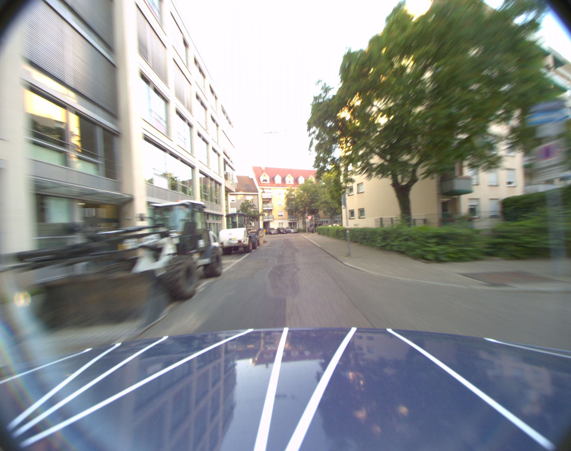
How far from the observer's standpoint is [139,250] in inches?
160

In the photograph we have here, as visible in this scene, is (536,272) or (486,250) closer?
(536,272)

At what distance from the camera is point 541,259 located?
6883 mm

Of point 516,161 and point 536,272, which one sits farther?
point 516,161

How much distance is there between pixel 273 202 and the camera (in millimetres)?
51305

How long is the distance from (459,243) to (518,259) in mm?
2093

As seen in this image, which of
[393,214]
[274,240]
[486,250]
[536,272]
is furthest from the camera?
[274,240]

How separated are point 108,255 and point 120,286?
565 millimetres

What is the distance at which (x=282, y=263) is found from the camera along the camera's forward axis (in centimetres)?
922

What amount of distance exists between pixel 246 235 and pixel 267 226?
41.1 meters

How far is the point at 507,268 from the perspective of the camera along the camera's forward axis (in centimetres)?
624

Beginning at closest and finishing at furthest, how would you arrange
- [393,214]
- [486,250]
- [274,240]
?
[486,250] < [393,214] < [274,240]

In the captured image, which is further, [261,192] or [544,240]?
[261,192]

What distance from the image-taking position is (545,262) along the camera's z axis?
22.2ft

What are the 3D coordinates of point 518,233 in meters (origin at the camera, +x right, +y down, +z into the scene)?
(8.03, 0.19, 6.96)

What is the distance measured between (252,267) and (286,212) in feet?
145

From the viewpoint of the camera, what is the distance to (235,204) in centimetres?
4772

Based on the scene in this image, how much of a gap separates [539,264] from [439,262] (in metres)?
2.93

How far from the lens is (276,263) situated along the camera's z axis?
927 centimetres

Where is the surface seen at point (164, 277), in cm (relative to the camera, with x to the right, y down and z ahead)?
(-253, 104, 415)

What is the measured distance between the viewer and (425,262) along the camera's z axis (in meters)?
7.52

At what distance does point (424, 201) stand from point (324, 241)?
8375 mm

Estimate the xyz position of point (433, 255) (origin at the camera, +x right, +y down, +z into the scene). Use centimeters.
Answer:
(522, 98, 713)
